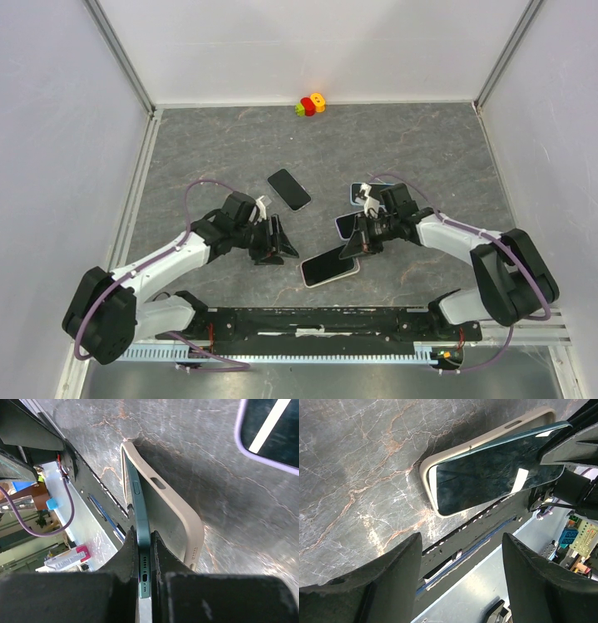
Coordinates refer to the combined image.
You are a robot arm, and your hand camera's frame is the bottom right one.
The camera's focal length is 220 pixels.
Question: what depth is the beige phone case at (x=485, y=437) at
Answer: about 19.3 cm

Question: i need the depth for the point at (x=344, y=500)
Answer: about 16.6 cm

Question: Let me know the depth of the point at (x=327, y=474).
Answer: about 14.9 cm

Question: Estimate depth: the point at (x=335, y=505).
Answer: about 16.4 cm

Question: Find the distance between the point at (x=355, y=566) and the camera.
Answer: about 20.6 cm

